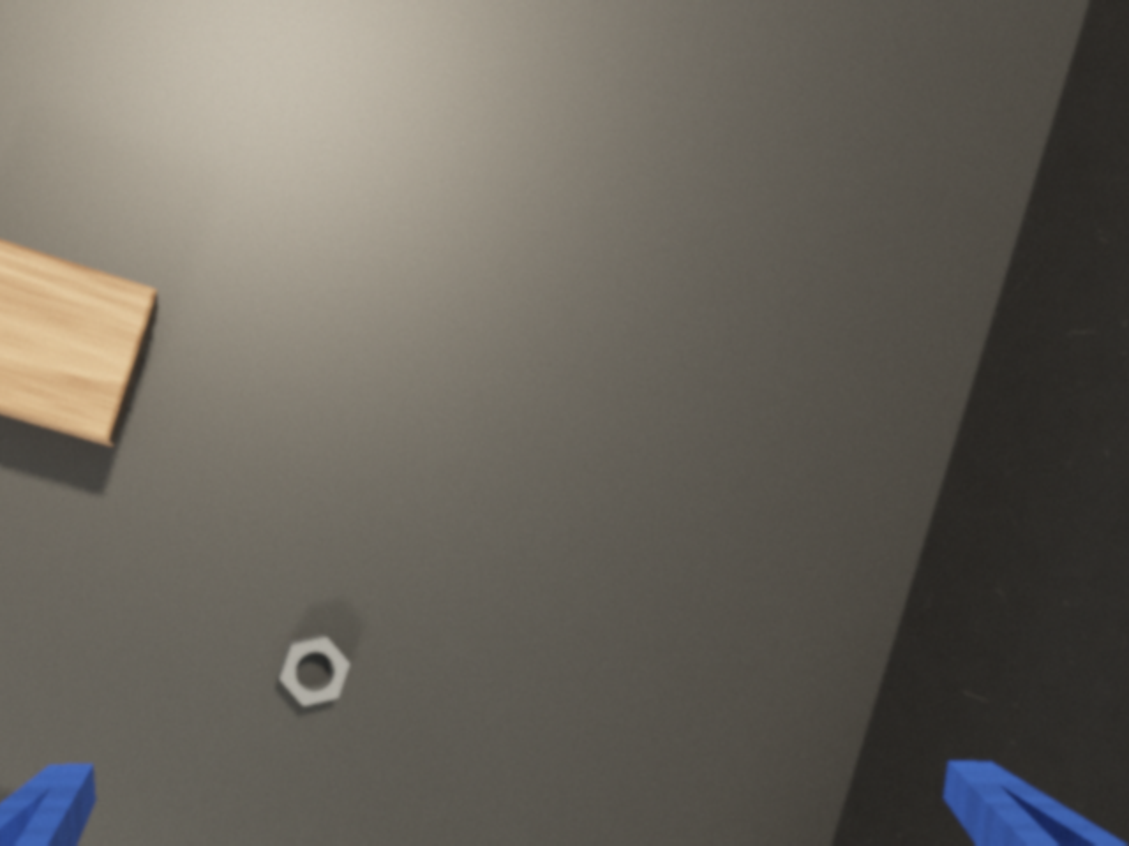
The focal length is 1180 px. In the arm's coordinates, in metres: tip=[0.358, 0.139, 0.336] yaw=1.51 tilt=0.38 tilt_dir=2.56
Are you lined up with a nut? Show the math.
Nut: pixel (328, 684)
Going straight down, the gripper lands at: (295, 603)
Gap right in the picture: about 0.010 m
Gap up in the picture: about -0.025 m
Picture right, in the arm's axes = (cos(yaw), sin(yaw)) = (cos(1.51), sin(1.51)) = (0.061, 0.998)
Picture up, in the arm's axes = (-sin(yaw), cos(yaw)) = (-0.998, 0.061)
Move = gap right * picture right + gap up * picture up = 0.010 * (0.061, 0.998) + (-0.025) * (-0.998, 0.061) = (0.026, 0.008) m
New position = tip + move = (0.358, 0.139) + (0.026, 0.008) = (0.384, 0.147) m
Length of the move = sqrt(0.026^2 + 0.008^2) = 0.027 m
Lined up (within 0.02 m)? 0.027 >= 0.02, so no
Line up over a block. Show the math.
Block: pixel (27, 335)
Going straight down, the gripper lands at: (295, 603)
Gap right in the picture: about -0.081 m
Gap up in the picture: about 0.078 m
Picture right, in the arm's axes = (cos(yaw), sin(yaw)) = (cos(1.51), sin(1.51)) = (0.061, 0.998)
Picture up, in the arm's axes = (-sin(yaw), cos(yaw)) = (-0.998, 0.061)
Move = gap right * picture right + gap up * picture up = -0.081 * (0.061, 0.998) + 0.078 * (-0.998, 0.061) = (-0.083, -0.076) m
New position = tip + move = (0.358, 0.139) + (-0.083, -0.076) = (0.275, 0.063) m
Length of the move = sqrt((-0.083)^2 + (-0.076)^2) = 0.113 m
Lined up before moving (within 0.02 m)? 0.113 >= 0.02, so no
